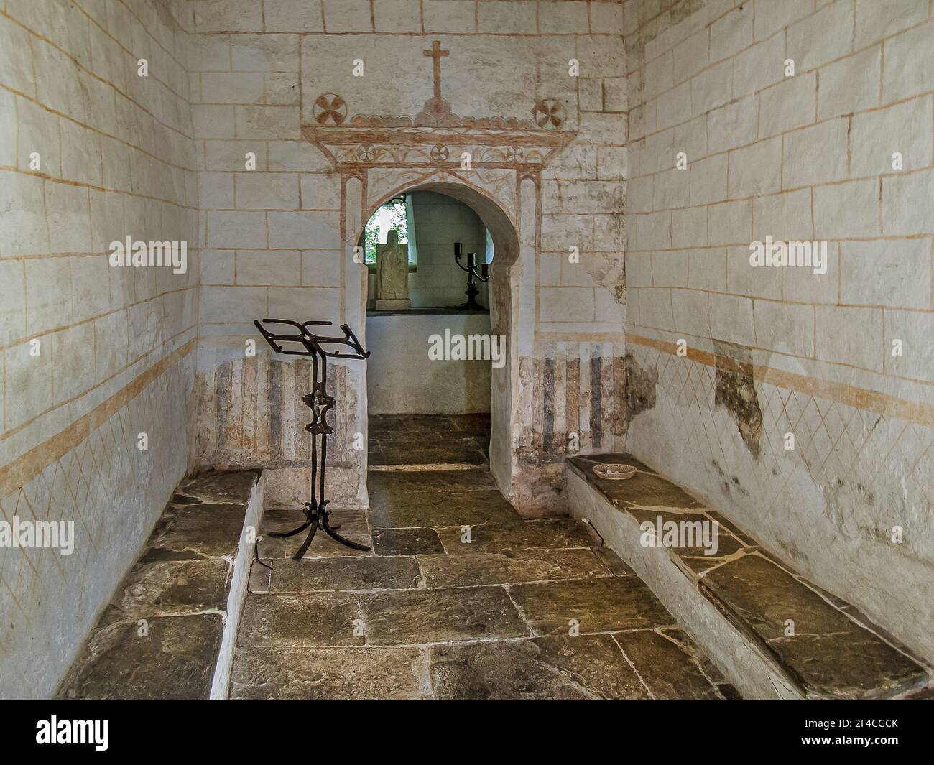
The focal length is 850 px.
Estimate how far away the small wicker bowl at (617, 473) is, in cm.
544.1
